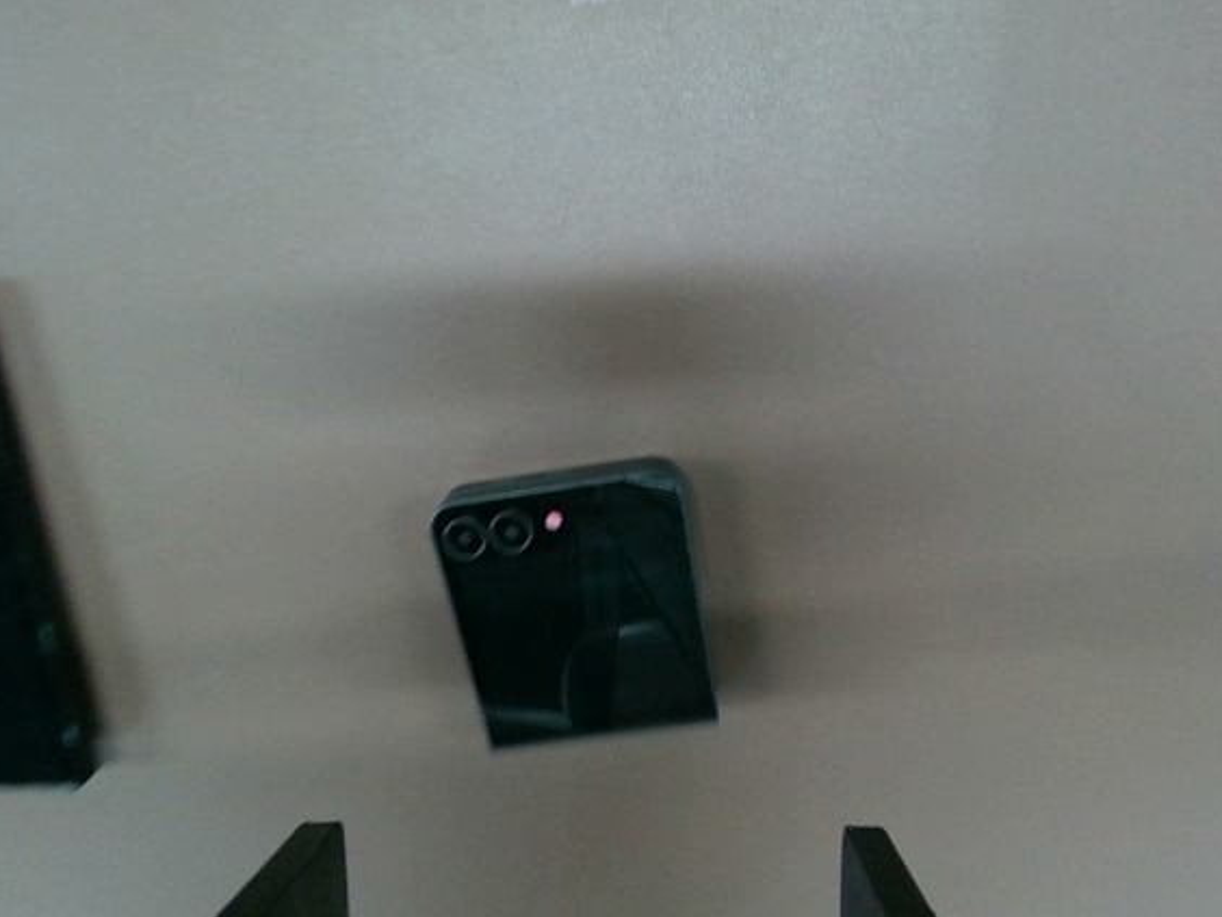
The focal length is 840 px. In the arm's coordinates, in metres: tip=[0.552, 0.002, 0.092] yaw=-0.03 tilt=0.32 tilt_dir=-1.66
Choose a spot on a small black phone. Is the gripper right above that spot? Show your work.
Small black phone: pixel (570, 577)
Where the gripper would land: (614, 647)
Error right in the image ≈ -0.012 m
Error up in the image ≈ 0.022 m
Image right, in the arm's axes = (cos(yaw), sin(yaw)) = (cos(-0.03), sin(-0.03)) = (1.000, -0.030)
Image up, in the arm's axes = (-sin(yaw), cos(yaw)) = (0.030, 1.000)
Move = error right * image right + error up * image up = -0.012 * (1.000, -0.030) + 0.022 * (0.030, 1.000) = (-0.011, 0.022) m
New position = tip + move = (0.552, 0.002) + (-0.011, 0.022) = (0.541, 0.024) m
Length of the move = sqrt((-0.011)^2 + 0.022^2) = 0.025 m
Lined up (within 0.02 m)? 0.025 >= 0.02, so no
